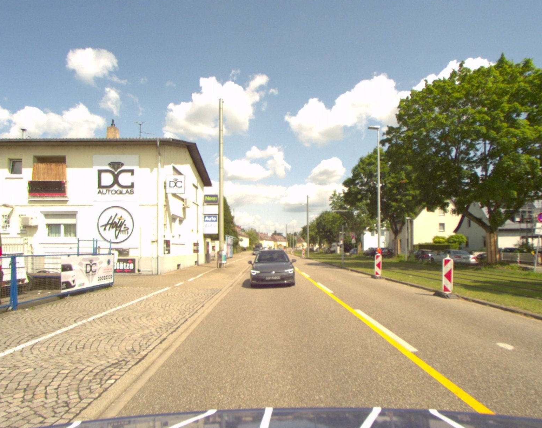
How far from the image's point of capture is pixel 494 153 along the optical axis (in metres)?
22.0

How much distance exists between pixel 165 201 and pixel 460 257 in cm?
2350

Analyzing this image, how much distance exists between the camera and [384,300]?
9482mm

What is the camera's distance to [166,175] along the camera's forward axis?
18056 mm

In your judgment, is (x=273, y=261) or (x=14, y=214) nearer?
(x=273, y=261)

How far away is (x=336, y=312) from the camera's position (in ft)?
25.0

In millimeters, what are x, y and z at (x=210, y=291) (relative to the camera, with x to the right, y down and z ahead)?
(-2348, 2999, 12085)

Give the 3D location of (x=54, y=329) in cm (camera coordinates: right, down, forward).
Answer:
(-431, 231, 615)

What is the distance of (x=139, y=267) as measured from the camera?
16990 mm

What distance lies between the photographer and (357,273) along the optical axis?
66.2 feet

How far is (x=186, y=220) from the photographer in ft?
71.8

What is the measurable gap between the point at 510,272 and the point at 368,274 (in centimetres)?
819

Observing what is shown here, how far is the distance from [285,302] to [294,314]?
1.69 m

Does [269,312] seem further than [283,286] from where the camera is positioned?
No

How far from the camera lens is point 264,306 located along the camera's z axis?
886 cm

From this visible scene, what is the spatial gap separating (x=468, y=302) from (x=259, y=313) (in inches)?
238

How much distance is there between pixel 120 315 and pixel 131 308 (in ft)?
2.54

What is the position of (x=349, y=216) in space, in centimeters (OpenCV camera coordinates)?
(1416, 69, 5785)

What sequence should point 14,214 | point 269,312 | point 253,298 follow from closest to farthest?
point 269,312 → point 253,298 → point 14,214

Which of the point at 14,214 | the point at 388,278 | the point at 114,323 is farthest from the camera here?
the point at 14,214

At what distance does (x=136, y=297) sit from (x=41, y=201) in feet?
36.4

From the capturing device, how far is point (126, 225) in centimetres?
1725

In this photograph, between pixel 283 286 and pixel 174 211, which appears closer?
pixel 283 286
